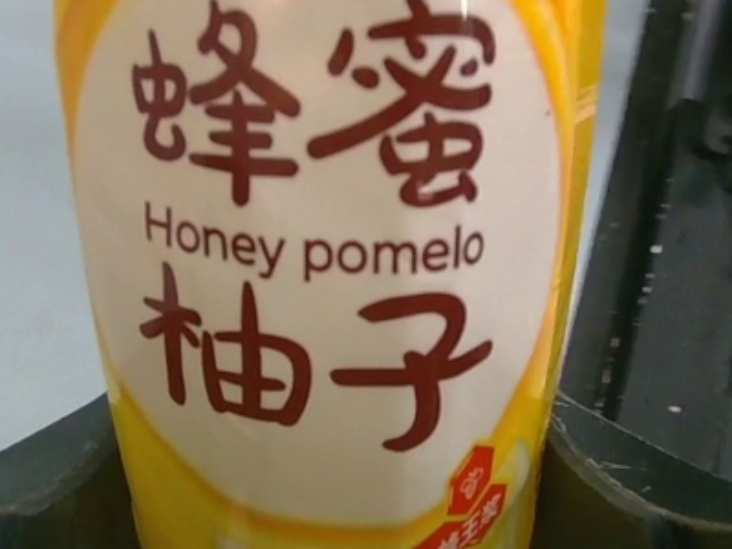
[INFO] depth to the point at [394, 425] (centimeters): 7
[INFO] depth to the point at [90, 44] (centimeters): 7
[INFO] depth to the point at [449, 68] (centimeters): 6
